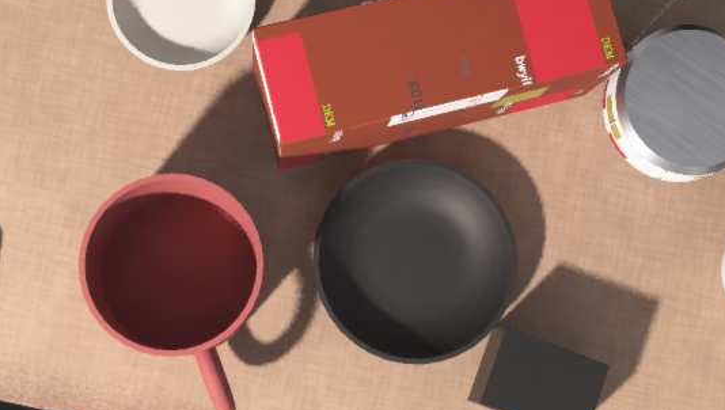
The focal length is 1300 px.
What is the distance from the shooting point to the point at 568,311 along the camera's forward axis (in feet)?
2.394

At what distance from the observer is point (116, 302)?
706 millimetres

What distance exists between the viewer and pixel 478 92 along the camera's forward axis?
64.7 centimetres

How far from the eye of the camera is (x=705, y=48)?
2.351ft

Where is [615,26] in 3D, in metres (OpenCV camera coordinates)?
(0.128, -0.090, 0.656)

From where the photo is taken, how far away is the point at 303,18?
644mm

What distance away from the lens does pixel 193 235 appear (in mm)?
714

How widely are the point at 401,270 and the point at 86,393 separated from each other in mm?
184

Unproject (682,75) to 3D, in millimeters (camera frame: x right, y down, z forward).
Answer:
(176, -71, 714)

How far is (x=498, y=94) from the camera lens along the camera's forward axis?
65.3 centimetres

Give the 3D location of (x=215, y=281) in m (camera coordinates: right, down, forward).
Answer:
(-0.081, 0.042, 0.712)

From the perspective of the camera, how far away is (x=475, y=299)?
2.354 ft

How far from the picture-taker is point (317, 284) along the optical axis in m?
0.698
